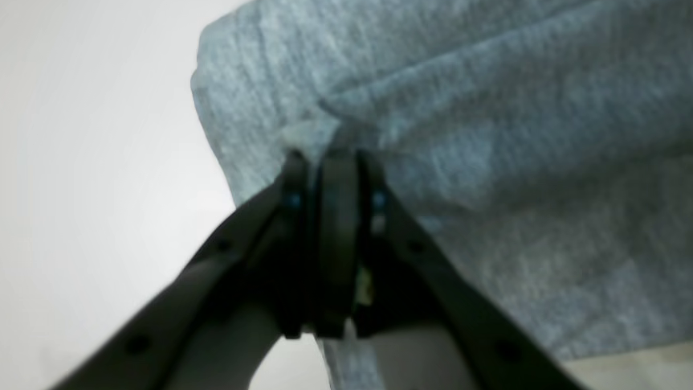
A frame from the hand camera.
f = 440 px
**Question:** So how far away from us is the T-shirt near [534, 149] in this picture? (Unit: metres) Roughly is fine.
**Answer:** That's 0.14 m.

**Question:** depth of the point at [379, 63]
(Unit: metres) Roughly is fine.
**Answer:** Around 0.15 m.

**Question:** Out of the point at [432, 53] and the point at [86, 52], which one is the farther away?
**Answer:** Farther: the point at [86, 52]

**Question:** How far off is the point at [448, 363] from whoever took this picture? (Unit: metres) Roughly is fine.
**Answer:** I'd estimate 0.07 m.

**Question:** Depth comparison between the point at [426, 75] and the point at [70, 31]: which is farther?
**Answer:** That's the point at [70, 31].

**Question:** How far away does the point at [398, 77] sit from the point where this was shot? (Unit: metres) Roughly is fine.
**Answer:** Looks like 0.15 m.

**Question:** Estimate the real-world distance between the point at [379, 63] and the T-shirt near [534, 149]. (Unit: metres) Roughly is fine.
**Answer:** roughly 0.06 m

